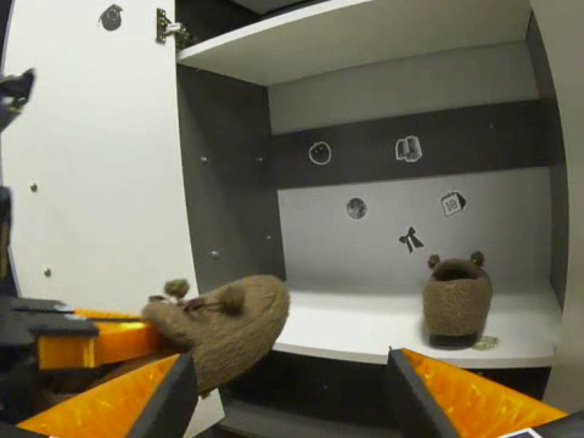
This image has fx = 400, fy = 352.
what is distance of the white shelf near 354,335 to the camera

approximately 47.7 centimetres

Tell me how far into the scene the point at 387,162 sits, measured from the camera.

approximately 66.0 centimetres

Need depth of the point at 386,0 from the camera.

approximately 37.0 centimetres

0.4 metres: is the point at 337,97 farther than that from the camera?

yes

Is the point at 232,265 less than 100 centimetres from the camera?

yes

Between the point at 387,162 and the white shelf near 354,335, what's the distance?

approximately 34.9 centimetres

